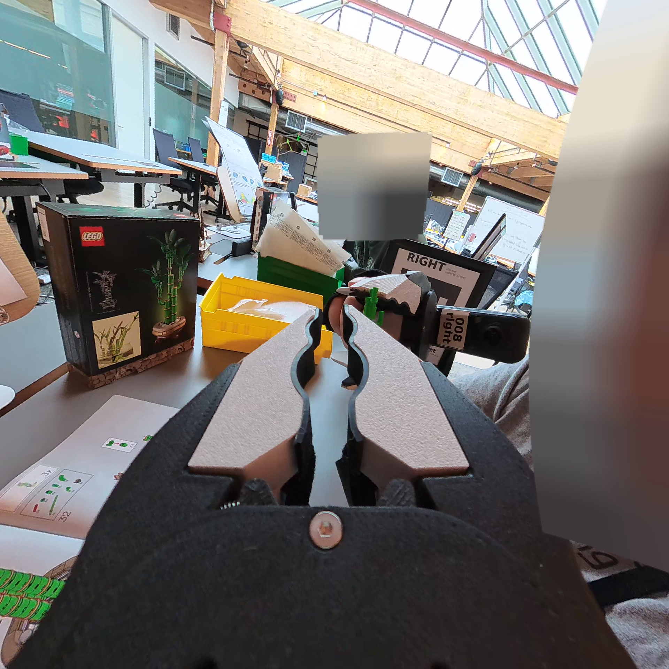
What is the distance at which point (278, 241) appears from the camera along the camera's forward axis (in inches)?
34.74

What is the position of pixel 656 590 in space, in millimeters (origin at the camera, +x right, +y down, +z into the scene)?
(253, 200, 220)

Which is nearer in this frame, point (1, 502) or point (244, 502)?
point (244, 502)

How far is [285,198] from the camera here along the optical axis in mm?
1380

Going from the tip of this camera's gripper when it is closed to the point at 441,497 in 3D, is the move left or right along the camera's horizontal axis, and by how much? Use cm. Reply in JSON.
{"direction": "right", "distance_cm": 2.3}

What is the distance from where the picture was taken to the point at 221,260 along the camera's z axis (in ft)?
3.495

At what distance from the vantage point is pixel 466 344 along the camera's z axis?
0.277 meters

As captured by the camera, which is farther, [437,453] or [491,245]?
[491,245]

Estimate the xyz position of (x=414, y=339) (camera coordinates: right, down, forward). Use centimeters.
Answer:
(7.5, 0.4, 26.3)

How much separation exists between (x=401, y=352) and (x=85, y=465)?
1.431 ft

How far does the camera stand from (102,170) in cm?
197.7

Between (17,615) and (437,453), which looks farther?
(17,615)

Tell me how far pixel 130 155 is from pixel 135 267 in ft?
10.581

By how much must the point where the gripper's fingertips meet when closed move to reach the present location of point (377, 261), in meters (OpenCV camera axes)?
(0.125, -0.198, 0.663)

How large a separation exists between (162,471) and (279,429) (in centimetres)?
2.7

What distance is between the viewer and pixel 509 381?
0.392 m

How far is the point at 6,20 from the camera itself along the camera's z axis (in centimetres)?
315.9

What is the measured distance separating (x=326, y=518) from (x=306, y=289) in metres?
0.928

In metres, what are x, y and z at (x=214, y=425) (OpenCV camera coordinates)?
(-0.032, 0.024, 0.074)

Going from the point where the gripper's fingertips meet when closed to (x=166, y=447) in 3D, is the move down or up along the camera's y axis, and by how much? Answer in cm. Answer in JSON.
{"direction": "down", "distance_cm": 4.2}

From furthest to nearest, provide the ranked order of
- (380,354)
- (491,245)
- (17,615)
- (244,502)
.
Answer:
(491,245) → (17,615) → (380,354) → (244,502)

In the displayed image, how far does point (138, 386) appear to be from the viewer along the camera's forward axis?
1.545ft

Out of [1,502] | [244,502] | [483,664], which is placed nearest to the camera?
[483,664]

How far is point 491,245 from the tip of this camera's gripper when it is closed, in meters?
0.950

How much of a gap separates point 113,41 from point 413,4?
5.078 m

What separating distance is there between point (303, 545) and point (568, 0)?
7.885 meters

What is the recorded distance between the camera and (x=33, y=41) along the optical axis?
3444 millimetres
